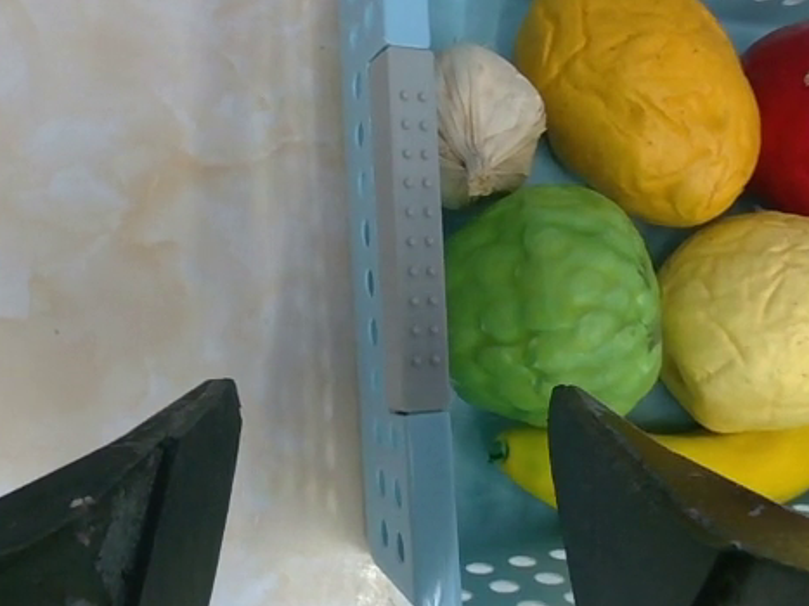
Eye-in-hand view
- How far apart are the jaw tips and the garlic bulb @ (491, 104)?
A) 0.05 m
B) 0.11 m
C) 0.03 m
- B
